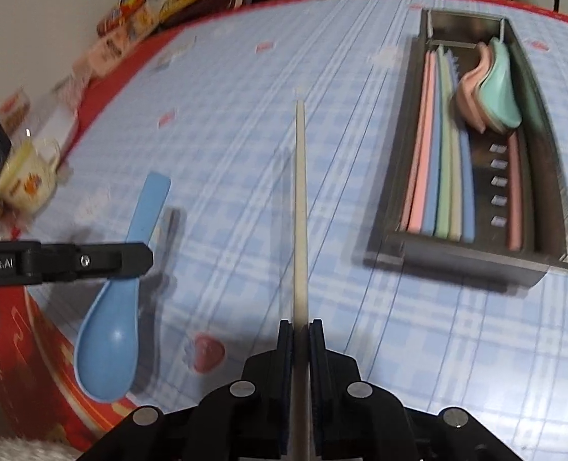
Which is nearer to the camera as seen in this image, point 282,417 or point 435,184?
point 282,417

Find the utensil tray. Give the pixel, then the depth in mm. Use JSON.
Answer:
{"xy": [550, 194], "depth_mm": 125}

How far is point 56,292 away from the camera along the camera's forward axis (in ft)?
0.883

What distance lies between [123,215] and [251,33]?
342mm

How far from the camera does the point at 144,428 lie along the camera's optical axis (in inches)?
2.36

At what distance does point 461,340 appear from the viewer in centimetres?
13.4

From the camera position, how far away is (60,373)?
0.698 feet

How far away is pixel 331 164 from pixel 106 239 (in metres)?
0.222

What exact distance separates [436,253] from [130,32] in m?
0.903

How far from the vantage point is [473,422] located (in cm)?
5.6

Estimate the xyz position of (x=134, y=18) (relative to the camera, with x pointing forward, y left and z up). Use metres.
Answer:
(0.641, 0.412, 0.586)

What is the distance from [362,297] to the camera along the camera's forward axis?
166 millimetres

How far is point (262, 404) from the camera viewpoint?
74 millimetres

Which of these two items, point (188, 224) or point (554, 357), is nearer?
point (554, 357)

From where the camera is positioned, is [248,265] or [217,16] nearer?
[248,265]

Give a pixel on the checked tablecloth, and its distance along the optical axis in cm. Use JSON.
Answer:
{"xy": [479, 368], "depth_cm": 12.4}

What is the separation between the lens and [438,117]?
0.677 ft

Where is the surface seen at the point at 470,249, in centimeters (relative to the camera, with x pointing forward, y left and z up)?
(11.9, -8.1, -0.7)

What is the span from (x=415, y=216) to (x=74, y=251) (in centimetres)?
18.6

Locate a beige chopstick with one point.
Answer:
(300, 194)
